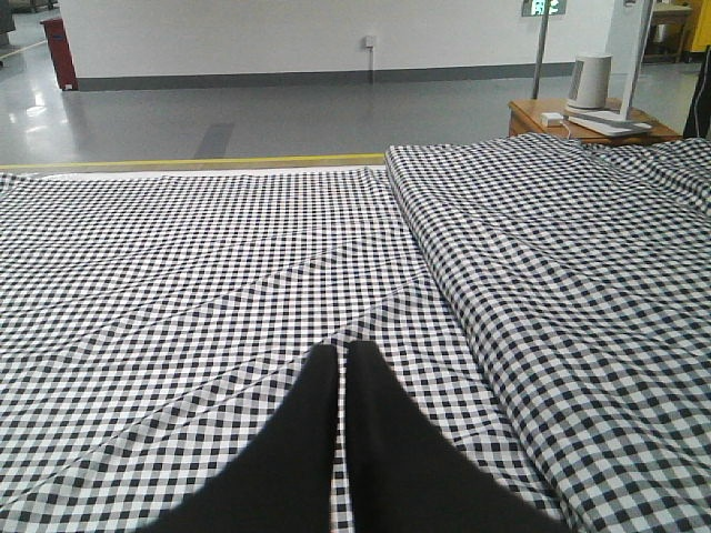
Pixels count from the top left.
**Question:** Tell me the distance from the camera to pixel column 313, row 137.
**Answer:** 11.6 ft.

**Question:** Tell me the distance from the camera to pixel column 168, row 348.
**Answer:** 2.8 ft.

**Question:** Tell me the distance from the camera to pixel column 253, row 136.
**Answer:** 11.7 ft.

**Question:** Tell me the distance from the camera to pixel column 373, row 209.
**Answer:** 4.2 ft.

